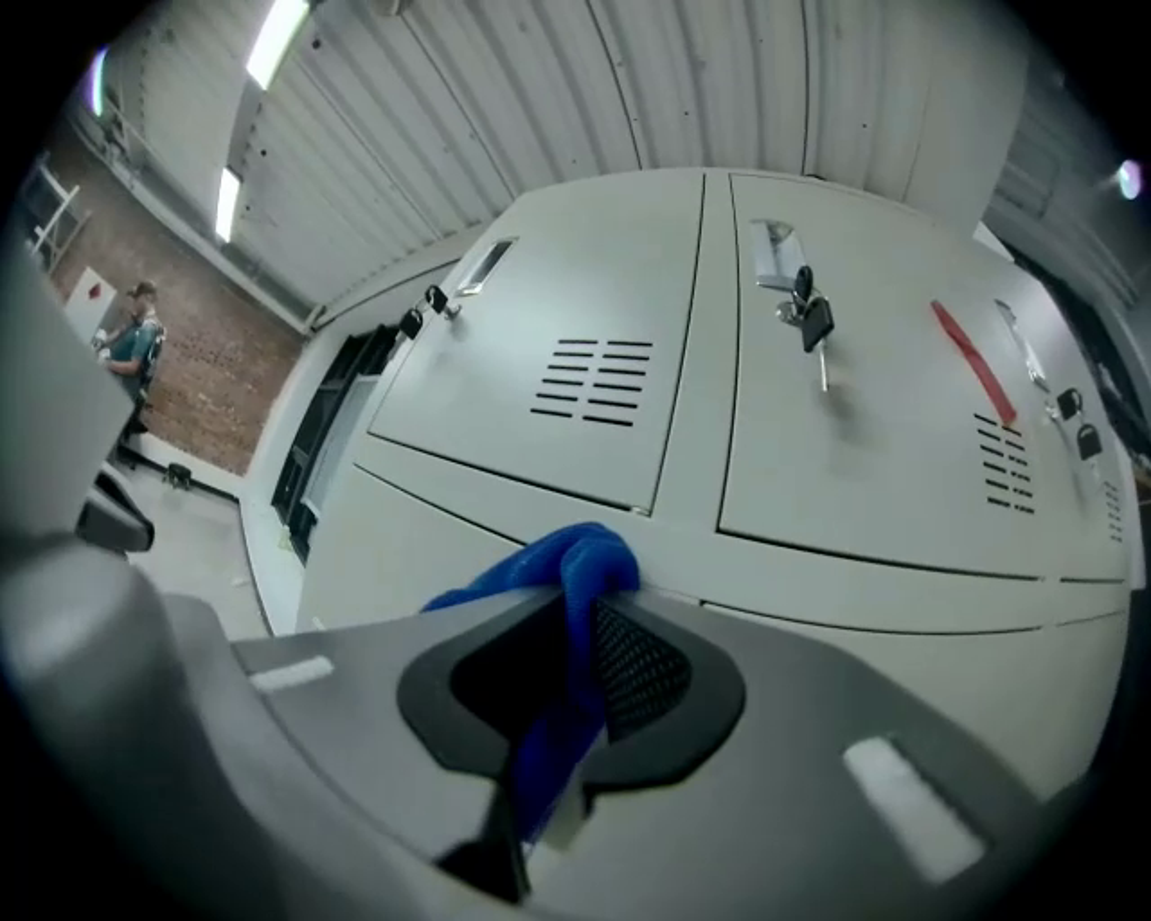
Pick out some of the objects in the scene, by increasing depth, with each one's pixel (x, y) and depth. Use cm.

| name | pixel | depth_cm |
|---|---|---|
| black key | [803, 285] | 11.1 |
| white metal locker | [558, 367] | 16.8 |
| black key | [410, 324] | 20.1 |

